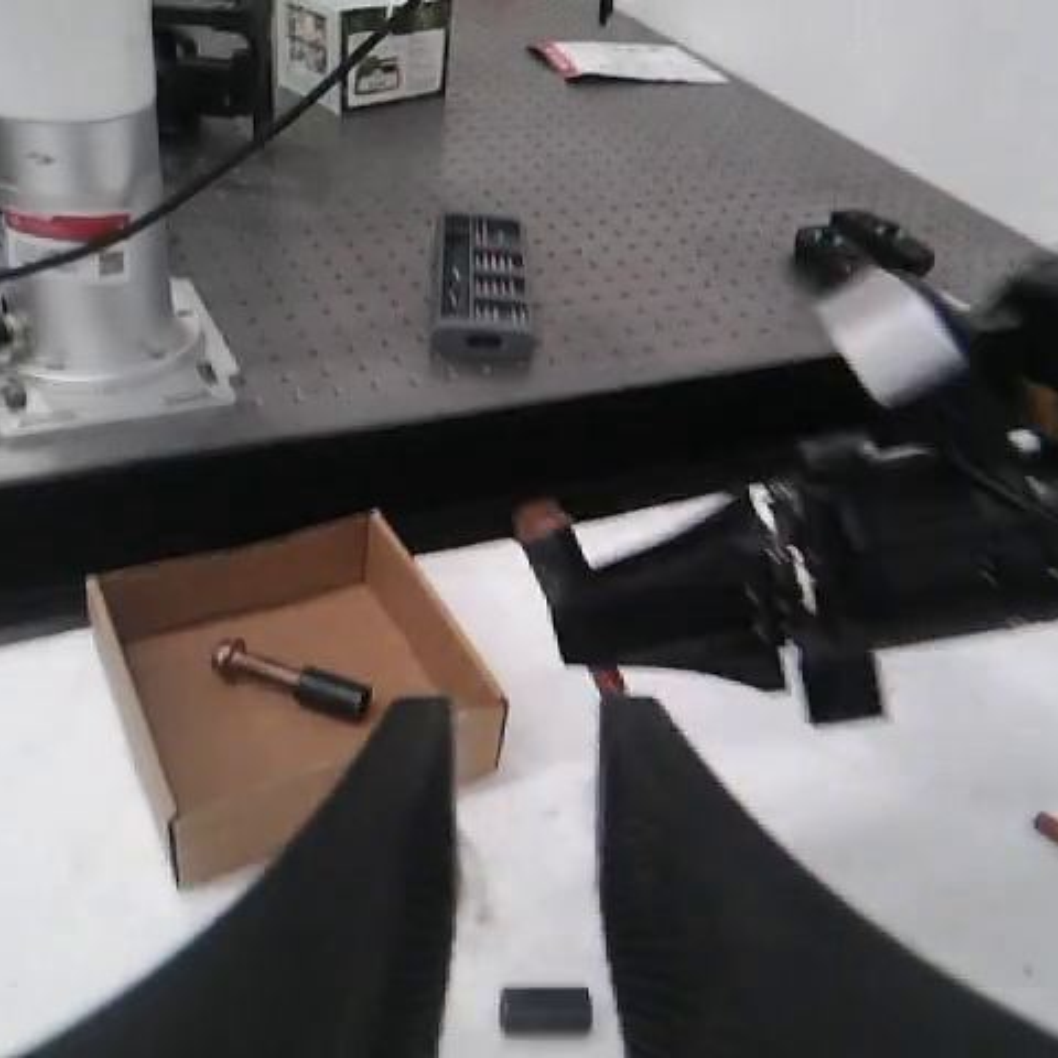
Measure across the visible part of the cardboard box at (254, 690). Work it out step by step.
True size: about 15.3 cm
Edge pixels: (127, 737), (453, 619)
Size in pixels = sqrt((453 - 127)^2 + (737 - 619)^2) = 347 px
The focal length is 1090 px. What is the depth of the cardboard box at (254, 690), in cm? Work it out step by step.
Depth = focal length * true size / size in pixels = 1090 * 15.3 / 347 = 48.1 cm
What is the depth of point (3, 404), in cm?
58.4
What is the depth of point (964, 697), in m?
0.586
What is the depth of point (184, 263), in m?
0.762
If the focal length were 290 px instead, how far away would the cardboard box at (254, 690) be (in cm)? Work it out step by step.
Depth = focal length * true size / size in pixels = 290 * 15.3 / 347 = 12.8 cm
